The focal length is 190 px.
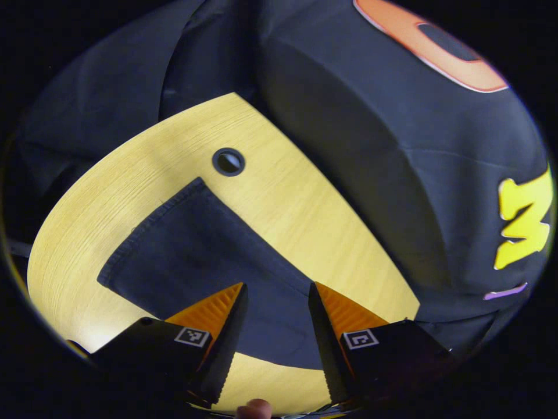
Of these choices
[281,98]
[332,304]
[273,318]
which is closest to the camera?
[332,304]

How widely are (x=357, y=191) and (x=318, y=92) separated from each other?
27.4cm

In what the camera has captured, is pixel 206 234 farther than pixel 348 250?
No

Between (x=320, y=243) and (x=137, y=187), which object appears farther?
(x=320, y=243)

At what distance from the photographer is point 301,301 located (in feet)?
0.925

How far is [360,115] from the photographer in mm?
276

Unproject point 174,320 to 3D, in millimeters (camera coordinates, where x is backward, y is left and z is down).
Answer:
(-74, 59, 70)

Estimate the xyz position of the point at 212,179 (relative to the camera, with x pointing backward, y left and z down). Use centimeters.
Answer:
(-27.8, 10.5, -5.4)

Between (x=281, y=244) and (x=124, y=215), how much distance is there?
9.90 inches

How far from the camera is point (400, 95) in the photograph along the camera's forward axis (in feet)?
0.668

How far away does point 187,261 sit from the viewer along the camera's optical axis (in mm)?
217

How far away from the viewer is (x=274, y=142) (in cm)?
37.2

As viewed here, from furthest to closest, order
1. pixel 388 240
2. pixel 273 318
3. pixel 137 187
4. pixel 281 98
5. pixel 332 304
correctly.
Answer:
1. pixel 388 240
2. pixel 281 98
3. pixel 273 318
4. pixel 137 187
5. pixel 332 304

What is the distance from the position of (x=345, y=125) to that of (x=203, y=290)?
0.396 metres

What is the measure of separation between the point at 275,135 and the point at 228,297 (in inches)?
14.53

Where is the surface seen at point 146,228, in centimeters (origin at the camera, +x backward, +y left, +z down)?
(-20.0, 17.5, 2.8)

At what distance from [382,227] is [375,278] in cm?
16.4

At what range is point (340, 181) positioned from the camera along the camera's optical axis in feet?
1.420

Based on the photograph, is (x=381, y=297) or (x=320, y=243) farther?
(x=381, y=297)

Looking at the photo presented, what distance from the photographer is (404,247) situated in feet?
1.526

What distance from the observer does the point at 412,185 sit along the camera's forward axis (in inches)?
12.53

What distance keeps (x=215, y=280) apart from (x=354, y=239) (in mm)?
326

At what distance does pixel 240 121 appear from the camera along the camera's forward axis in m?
0.343
